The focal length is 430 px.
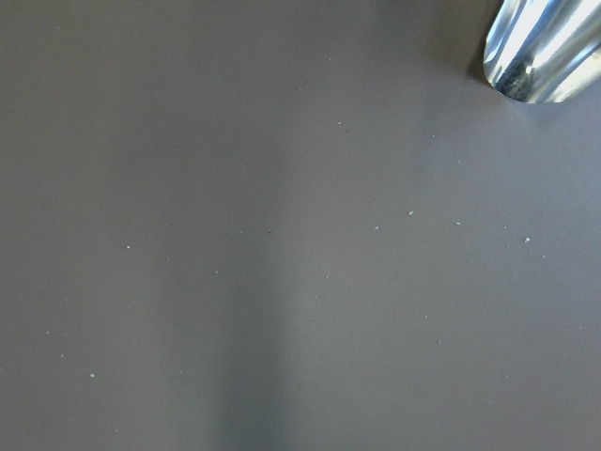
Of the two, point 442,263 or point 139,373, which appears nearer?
point 442,263

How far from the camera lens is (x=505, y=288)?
323 mm

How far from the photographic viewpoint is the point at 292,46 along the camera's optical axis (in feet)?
0.994

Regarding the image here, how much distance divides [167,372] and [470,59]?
1.063 ft

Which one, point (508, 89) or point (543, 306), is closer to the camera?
point (508, 89)

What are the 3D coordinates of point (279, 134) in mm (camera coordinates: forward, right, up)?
(312, -16, 64)

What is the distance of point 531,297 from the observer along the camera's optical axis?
32.3cm

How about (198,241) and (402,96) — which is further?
(198,241)

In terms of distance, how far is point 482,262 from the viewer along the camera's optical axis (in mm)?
321

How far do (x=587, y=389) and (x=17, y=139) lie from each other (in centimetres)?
47.0

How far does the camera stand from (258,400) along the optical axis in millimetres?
344

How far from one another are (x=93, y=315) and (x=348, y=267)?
0.662 feet

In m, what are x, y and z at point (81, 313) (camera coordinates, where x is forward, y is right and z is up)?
(0.338, -0.172, -0.070)

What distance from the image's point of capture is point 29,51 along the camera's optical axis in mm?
310

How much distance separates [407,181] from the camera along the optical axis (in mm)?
314

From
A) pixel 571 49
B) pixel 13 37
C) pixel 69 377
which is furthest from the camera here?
pixel 69 377

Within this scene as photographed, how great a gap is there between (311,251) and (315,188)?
0.047 meters

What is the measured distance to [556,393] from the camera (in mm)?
334

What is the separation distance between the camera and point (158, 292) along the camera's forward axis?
33.3cm

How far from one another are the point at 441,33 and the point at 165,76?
195 mm

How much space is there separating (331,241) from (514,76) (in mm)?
166

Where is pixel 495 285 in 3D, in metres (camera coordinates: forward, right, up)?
(0.323, 0.144, -0.045)

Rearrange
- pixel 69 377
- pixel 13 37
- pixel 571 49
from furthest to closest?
pixel 69 377, pixel 13 37, pixel 571 49
